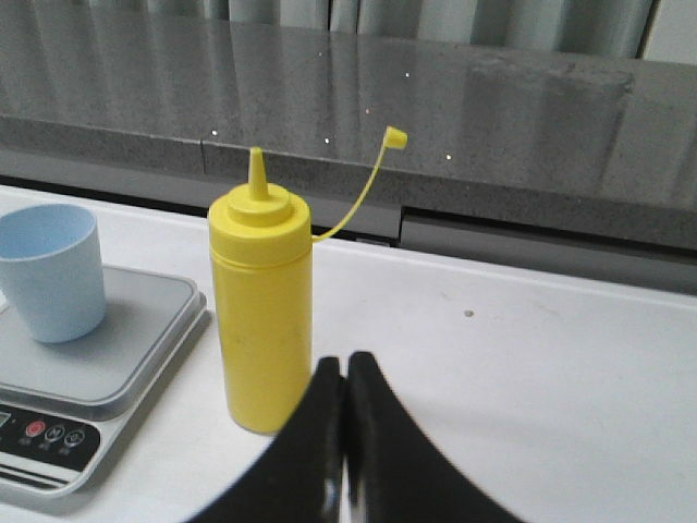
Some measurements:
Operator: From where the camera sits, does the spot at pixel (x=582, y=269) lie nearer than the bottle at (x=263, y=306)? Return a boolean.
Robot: False
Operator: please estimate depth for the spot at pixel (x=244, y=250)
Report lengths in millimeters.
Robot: About 305 mm
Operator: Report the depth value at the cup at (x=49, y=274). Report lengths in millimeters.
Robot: About 355 mm
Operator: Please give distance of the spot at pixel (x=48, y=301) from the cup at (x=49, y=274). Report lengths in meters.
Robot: About 0.024 m
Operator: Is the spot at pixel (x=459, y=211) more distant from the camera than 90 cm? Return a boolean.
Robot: False
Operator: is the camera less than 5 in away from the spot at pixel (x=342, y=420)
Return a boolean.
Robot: True
